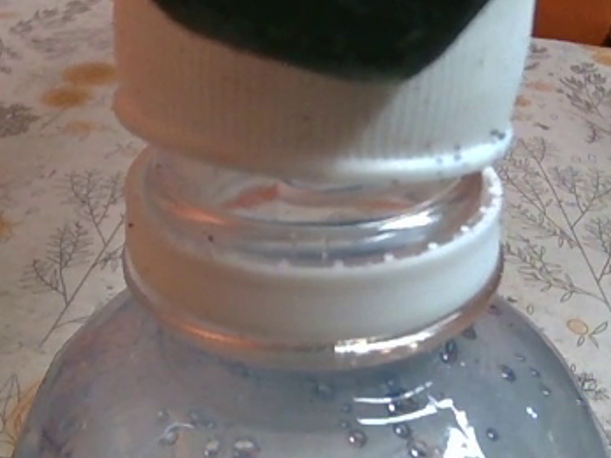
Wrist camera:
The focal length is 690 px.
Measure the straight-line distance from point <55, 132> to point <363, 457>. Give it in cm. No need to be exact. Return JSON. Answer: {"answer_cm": 34}
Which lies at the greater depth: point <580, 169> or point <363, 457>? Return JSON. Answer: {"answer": "point <580, 169>"}
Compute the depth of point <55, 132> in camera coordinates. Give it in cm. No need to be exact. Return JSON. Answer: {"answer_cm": 37}
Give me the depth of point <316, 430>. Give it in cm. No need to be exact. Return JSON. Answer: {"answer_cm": 7}
